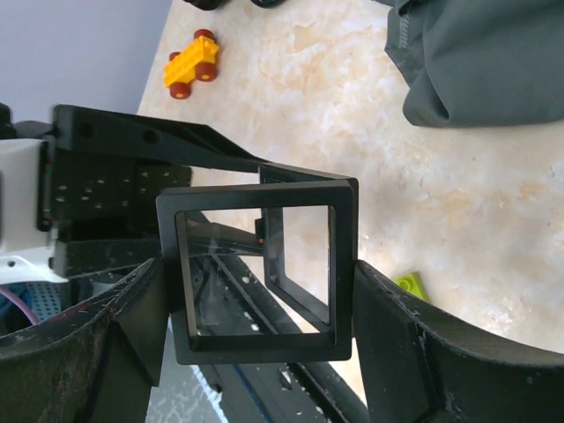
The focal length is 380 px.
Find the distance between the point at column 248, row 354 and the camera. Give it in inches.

5.7

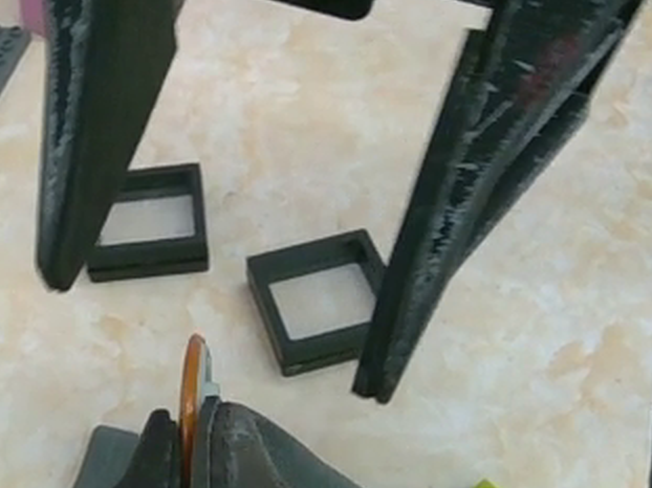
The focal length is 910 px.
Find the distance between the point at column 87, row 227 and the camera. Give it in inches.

6.4

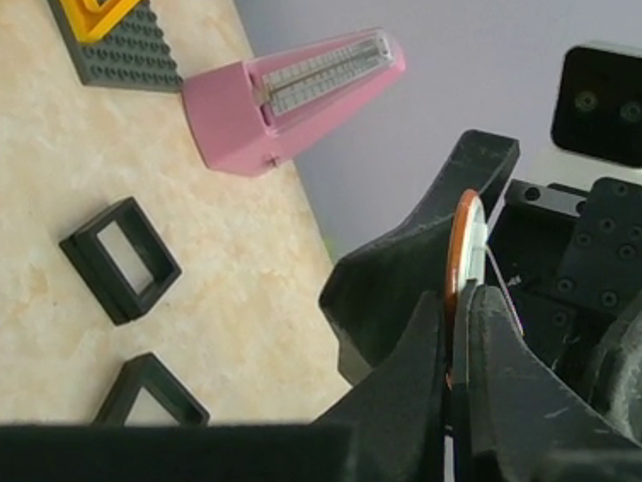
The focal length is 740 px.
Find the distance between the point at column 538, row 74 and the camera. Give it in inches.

32.9

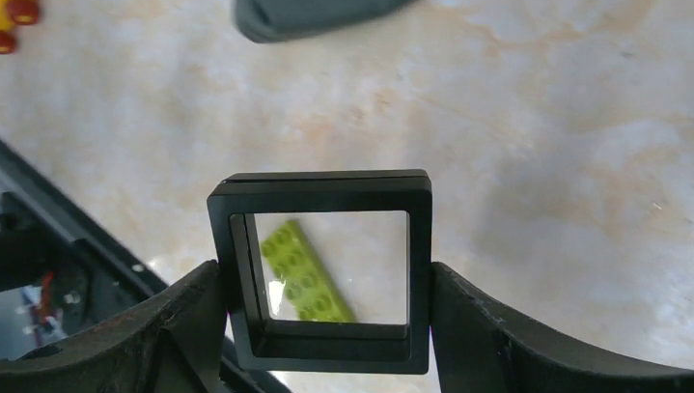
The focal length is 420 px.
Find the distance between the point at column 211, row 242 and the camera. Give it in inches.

12.5

